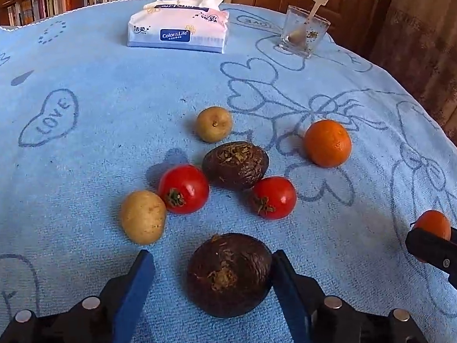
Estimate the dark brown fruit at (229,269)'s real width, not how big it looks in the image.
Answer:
I'd put it at 3.8 centimetres.
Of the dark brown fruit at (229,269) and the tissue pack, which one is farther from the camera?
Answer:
The tissue pack is farther.
